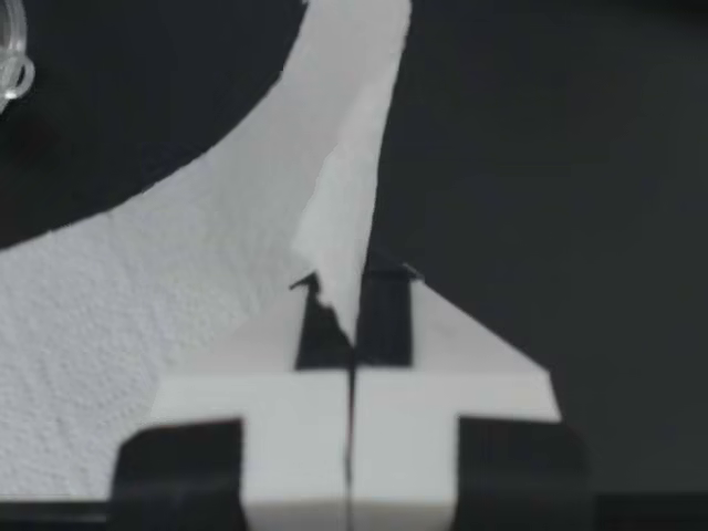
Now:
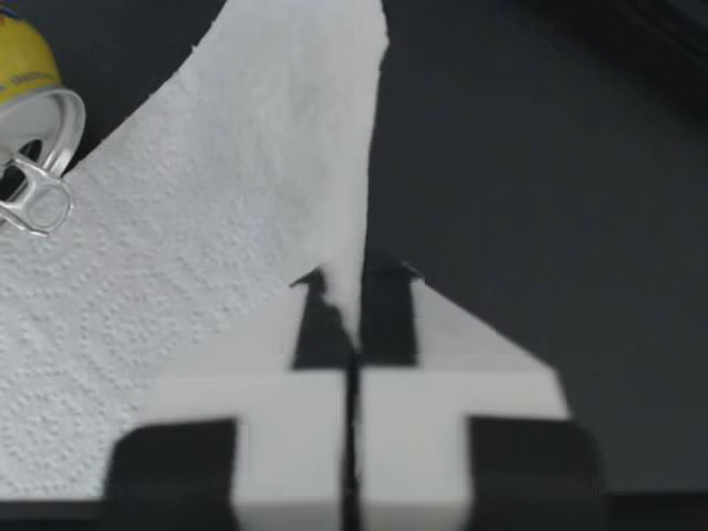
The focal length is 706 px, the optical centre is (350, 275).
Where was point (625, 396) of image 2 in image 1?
[515, 134]
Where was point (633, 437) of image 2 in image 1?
[532, 159]
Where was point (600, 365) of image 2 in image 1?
[488, 118]
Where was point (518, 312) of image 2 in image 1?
[413, 99]
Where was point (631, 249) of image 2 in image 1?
[482, 41]
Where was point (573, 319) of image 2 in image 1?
[456, 94]
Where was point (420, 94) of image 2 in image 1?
out of view
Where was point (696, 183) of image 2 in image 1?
out of view
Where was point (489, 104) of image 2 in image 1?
out of view
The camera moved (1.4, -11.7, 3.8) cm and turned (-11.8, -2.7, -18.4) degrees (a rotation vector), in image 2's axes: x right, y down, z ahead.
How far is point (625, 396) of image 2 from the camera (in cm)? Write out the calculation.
Match in image 1: (515, 134)
Lens distortion: small
Without the rotation = (515, 134) rotated by (11.8, 2.7, 18.4) degrees = (624, 45)
Disparity in y = 45 − 396 = -351 px
Pixels from centre = 45 − 275 = -230 px
Depth = (focal length × move down − pixels from centre × move ahead) ÷ disparity = (706 × (-11.7) − (-230) × 3.8) ÷ (-351) = (-8260.2 − (-874)) ÷ (-351) = -7386.2 ÷ (-351) = 21.0 cm
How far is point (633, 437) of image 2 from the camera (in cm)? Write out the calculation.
Match in image 1: (532, 159)
Lens distortion: small
Without the rotation = (532, 159) rotated by (11.8, 2.7, 18.4) degrees = (631, 77)
Disparity in y = 77 − 437 = -360 px
Pixels from centre = 77 − 275 = -198 px
Depth = (focal length × move down − pixels from centre × move ahead) ÷ disparity = (706 × (-11.7) − (-198) × 3.8) ÷ (-360) = (-8260.2 − (-752.4)) ÷ (-360) = -7507.8 ÷ (-360) = 20.9 cm
